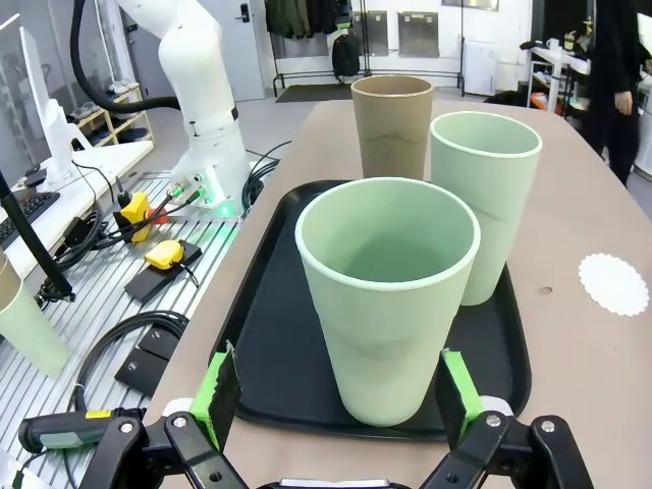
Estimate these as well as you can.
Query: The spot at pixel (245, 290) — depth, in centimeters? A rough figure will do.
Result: 35 centimeters
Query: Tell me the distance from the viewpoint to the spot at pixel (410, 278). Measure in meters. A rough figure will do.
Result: 0.23 meters
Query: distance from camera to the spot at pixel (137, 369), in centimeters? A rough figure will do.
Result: 45 centimeters
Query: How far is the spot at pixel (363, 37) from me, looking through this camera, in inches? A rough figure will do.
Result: 134 inches
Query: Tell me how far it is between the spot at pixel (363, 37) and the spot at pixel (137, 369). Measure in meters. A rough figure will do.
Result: 3.91 meters
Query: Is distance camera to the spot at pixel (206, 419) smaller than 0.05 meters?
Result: no
